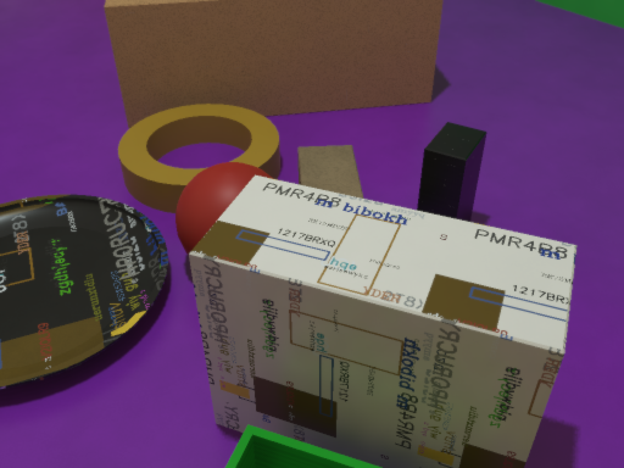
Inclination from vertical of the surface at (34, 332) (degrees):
90°
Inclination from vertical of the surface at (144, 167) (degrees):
90°
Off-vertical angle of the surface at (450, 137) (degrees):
90°
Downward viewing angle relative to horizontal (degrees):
38°
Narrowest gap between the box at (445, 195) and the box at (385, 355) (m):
0.11 meters
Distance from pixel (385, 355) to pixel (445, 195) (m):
0.17 meters
